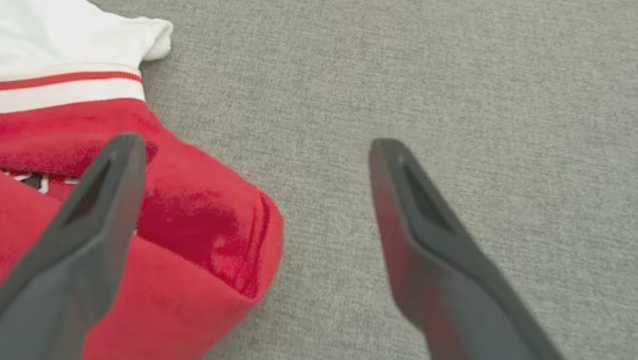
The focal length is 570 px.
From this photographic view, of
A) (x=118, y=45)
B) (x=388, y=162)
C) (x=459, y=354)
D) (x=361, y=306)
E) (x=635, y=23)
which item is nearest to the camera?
(x=459, y=354)

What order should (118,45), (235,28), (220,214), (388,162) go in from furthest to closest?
1. (235,28)
2. (118,45)
3. (220,214)
4. (388,162)

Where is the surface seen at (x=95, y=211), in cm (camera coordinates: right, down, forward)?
(-3.4, 0.5, 8.5)

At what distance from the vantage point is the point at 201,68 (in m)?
0.254

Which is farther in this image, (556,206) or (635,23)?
(635,23)

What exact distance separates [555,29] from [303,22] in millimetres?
129

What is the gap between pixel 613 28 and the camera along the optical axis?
0.308 m

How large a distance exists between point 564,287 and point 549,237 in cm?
1.9

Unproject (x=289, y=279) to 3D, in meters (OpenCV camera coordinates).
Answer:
(-0.011, 0.034, 0.204)

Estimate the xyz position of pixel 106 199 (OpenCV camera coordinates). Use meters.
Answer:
(-0.033, 0.003, 0.087)

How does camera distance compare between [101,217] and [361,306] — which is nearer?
[101,217]

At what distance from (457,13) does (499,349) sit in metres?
0.254

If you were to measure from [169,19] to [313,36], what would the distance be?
73 millimetres

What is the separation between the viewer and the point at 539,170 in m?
0.245

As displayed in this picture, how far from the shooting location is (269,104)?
0.246 m

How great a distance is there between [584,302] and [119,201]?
18.1 centimetres

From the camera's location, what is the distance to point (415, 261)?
8.8 cm

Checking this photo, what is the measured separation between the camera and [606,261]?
0.227 metres

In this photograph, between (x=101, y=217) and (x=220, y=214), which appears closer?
(x=101, y=217)

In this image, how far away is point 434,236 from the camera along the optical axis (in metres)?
0.089

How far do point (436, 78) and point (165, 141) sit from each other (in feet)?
0.445

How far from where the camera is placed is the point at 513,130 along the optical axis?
0.838ft

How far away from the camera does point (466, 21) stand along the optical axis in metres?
0.295
